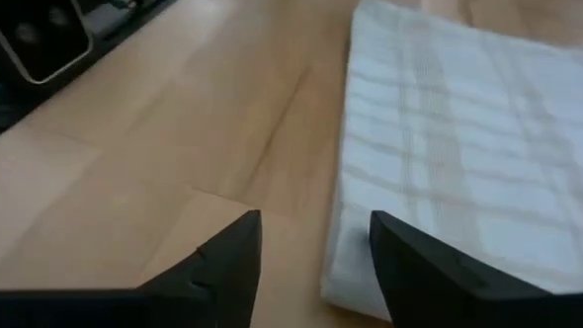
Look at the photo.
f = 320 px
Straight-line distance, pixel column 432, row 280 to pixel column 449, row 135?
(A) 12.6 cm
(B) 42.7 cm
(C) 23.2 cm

(A)

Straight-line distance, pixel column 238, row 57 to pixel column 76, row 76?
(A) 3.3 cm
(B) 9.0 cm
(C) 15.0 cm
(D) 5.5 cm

(B)

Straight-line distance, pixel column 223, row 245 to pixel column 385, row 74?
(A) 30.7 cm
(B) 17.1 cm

(B)

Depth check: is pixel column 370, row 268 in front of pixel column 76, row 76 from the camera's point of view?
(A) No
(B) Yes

(B)

